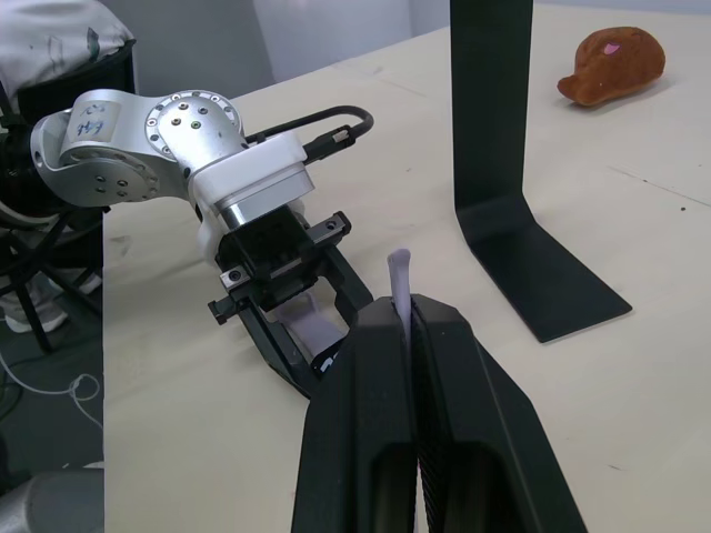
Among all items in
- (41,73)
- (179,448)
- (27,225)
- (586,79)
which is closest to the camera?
(179,448)

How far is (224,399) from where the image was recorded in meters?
0.236

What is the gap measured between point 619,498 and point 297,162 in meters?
0.194

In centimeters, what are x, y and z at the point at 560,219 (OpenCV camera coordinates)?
(14.3, -3.1, 30.5)

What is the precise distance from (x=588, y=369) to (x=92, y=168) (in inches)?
11.17

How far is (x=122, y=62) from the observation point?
844mm

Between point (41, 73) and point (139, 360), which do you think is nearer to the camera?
point (139, 360)

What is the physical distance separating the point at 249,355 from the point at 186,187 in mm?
104

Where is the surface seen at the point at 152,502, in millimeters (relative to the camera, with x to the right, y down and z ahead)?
(-94, 110, 199)

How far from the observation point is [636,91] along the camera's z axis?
43.4 centimetres

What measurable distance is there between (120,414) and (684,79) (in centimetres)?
57.7

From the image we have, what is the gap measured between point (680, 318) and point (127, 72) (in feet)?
3.214

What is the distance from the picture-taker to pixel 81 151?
0.781ft

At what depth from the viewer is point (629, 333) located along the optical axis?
0.725 ft

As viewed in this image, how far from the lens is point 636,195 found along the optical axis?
30.9cm

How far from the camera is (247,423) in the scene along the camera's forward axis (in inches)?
8.71

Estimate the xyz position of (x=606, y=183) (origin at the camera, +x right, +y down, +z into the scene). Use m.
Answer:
(0.189, -0.060, 0.328)

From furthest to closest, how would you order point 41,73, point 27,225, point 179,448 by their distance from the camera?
1. point 41,73
2. point 27,225
3. point 179,448

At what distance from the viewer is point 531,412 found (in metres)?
0.065

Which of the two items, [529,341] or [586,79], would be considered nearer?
[529,341]

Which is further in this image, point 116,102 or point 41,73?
point 41,73

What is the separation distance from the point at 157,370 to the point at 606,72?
0.466 metres

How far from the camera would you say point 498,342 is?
9.17 inches
